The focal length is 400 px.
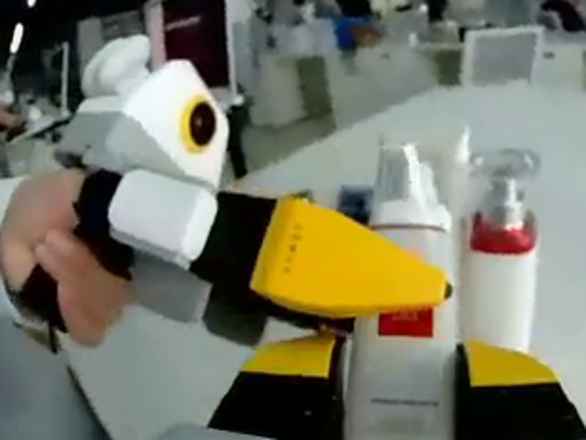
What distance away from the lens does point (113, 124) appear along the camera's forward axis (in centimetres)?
14.7

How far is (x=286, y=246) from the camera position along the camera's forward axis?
10.7 centimetres

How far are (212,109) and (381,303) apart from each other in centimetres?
13.3

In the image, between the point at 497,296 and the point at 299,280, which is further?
the point at 497,296

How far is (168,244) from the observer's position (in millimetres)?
125

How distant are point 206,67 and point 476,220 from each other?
0.69m

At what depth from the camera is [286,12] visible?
4.23m

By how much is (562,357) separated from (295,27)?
361.5 centimetres

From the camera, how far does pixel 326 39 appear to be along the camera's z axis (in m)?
3.09

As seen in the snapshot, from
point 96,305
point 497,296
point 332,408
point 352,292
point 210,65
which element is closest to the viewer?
point 332,408

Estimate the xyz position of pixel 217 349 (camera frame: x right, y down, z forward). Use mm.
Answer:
(-74, 119, 356)

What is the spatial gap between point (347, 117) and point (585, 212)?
2.85m

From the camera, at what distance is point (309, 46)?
3271 mm

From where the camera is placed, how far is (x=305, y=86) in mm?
3811

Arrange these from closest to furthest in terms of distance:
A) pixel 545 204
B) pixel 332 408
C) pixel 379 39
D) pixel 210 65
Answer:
pixel 332 408
pixel 545 204
pixel 210 65
pixel 379 39

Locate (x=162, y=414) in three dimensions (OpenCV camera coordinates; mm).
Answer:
(-116, 160, 295)

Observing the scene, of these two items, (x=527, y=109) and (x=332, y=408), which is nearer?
(x=332, y=408)

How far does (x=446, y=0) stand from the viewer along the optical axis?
3.35m

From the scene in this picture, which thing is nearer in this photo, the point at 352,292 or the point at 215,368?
the point at 352,292

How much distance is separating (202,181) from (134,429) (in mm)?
231

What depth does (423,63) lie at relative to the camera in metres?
2.50

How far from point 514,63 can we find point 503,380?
199.1cm

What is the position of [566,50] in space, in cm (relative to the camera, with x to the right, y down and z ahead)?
(153.0, -95.4, 176.2)
